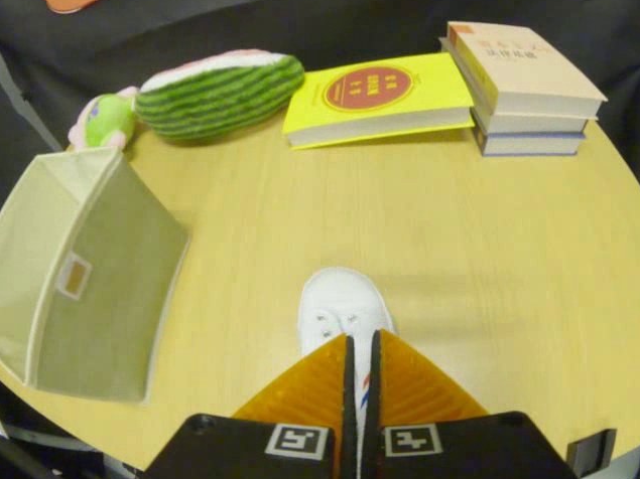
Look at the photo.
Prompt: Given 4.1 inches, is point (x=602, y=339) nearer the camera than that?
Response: No

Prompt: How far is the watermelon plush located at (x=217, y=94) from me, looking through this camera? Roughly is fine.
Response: Approximately 16 inches

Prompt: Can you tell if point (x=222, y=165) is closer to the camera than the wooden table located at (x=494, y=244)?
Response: No

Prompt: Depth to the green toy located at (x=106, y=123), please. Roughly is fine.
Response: Approximately 17 inches

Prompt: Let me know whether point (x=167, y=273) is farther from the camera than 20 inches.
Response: No

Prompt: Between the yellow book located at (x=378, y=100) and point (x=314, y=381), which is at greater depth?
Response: The yellow book located at (x=378, y=100)

